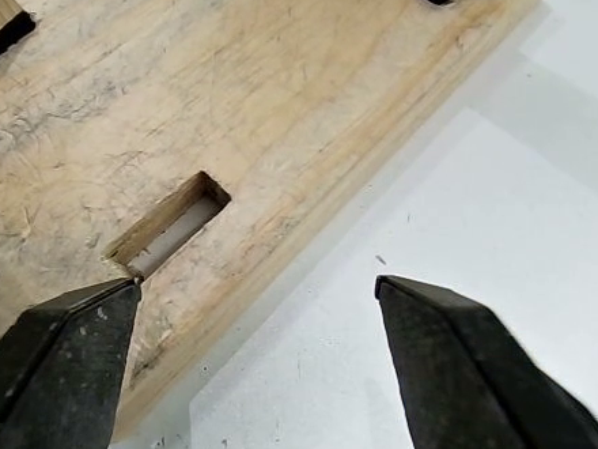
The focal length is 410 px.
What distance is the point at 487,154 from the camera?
0.530 ft

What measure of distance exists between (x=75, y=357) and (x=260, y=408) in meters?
0.06

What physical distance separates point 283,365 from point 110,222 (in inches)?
2.57

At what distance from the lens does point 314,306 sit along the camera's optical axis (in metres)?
0.13

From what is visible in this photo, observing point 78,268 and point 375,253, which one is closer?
point 78,268

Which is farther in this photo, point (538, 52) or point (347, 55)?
point (538, 52)

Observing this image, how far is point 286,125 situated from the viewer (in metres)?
0.13

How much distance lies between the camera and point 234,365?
0.12 metres

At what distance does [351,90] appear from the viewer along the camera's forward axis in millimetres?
137

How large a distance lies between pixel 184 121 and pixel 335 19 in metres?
0.06

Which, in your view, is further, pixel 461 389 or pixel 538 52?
pixel 538 52

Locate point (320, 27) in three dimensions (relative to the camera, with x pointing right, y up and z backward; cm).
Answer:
(0.7, 6.6, -14.7)

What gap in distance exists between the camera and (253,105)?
0.13 meters

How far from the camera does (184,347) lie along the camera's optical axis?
106 millimetres

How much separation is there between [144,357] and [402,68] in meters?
0.12

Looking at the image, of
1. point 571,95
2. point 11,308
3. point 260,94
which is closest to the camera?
point 11,308

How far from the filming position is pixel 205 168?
12.2 centimetres

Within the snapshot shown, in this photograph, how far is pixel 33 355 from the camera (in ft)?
0.19

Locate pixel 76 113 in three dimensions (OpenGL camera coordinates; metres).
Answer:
(-0.069, 0.034, -0.127)

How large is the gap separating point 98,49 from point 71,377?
114mm

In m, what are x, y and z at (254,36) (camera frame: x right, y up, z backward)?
(-0.015, 0.063, -0.144)

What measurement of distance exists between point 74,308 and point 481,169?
5.60 inches

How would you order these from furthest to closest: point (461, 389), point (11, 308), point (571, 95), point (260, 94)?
1. point (571, 95)
2. point (260, 94)
3. point (11, 308)
4. point (461, 389)
